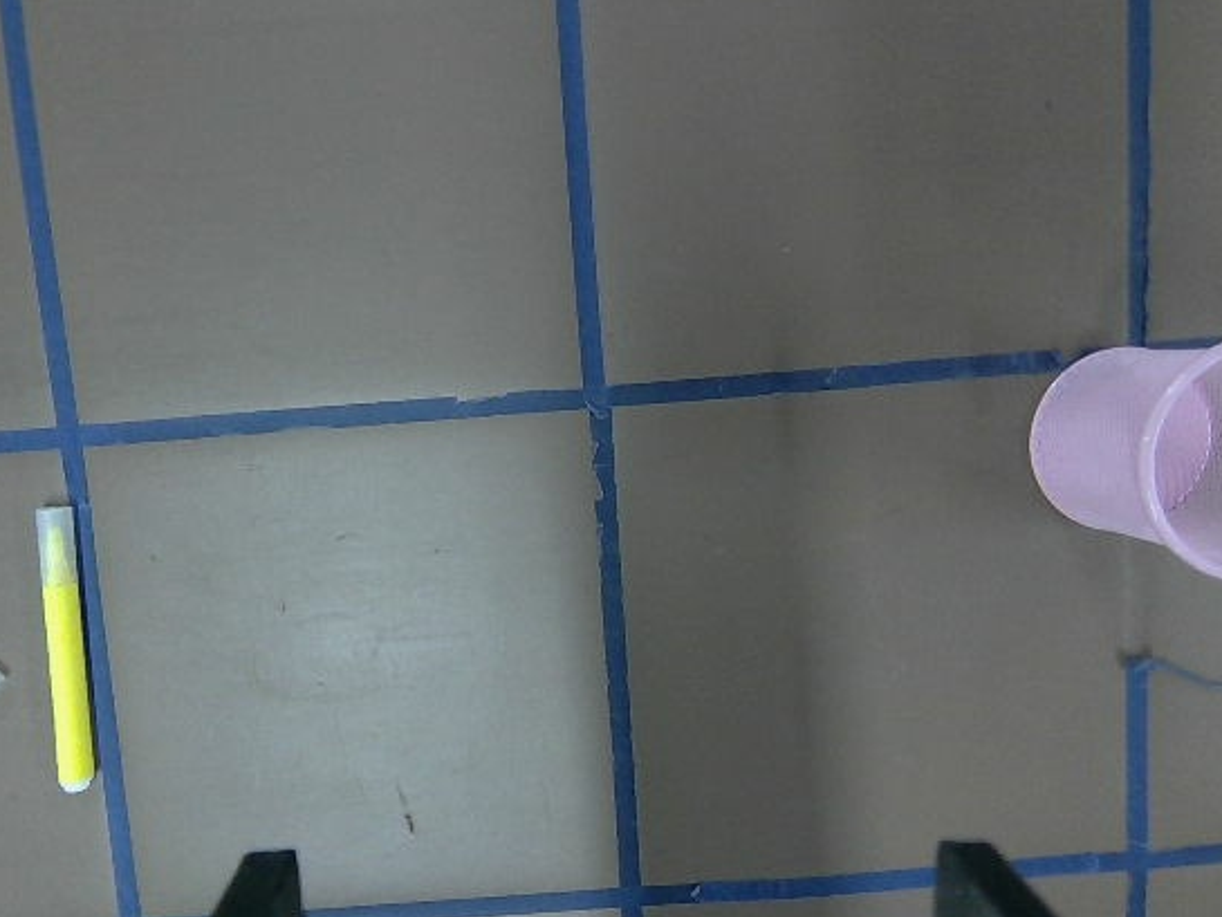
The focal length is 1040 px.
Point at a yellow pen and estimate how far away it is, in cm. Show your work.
Position in the image: (66, 651)
Endpoints: (54, 505), (78, 793)
Apparent size = √((78 - 54)² + (793 - 505)²) = 289 px
Real size ≈ 13.5 cm
Depth = focal length · real size / apparent size = 1040 · 13.5 / 289 = 48.6 cm
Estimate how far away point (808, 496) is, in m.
0.47
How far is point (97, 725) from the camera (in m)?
0.49
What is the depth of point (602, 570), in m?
0.48
